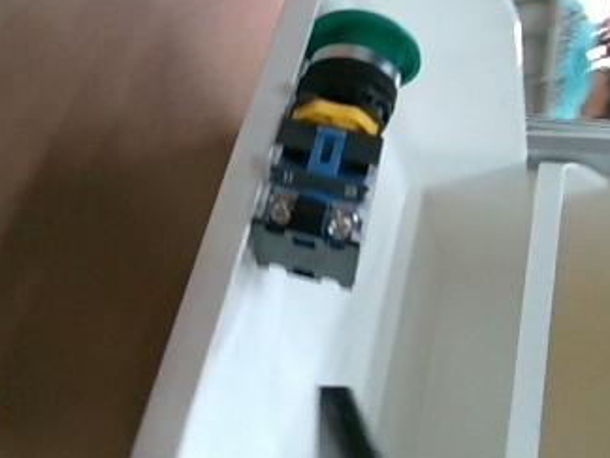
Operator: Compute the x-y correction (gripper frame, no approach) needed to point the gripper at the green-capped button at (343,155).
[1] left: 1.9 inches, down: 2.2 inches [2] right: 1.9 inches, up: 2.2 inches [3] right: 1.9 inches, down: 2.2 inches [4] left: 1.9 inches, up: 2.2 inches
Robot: 2
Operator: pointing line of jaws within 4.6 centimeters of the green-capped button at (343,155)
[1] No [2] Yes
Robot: 1
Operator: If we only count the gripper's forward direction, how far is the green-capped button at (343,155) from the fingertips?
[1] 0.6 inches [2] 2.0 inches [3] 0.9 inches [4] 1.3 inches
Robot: 4
